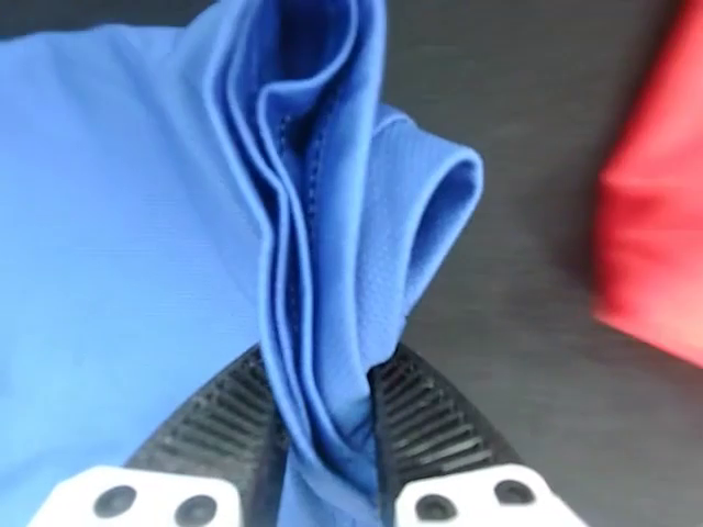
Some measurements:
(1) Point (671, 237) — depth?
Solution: 14.2 centimetres.
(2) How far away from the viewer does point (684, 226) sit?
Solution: 14.1 centimetres.
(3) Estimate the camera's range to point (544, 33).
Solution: 15.0 centimetres.
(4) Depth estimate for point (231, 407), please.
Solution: 9.7 centimetres.
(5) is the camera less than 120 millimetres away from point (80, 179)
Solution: No.
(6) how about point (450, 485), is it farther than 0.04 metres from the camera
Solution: Yes.
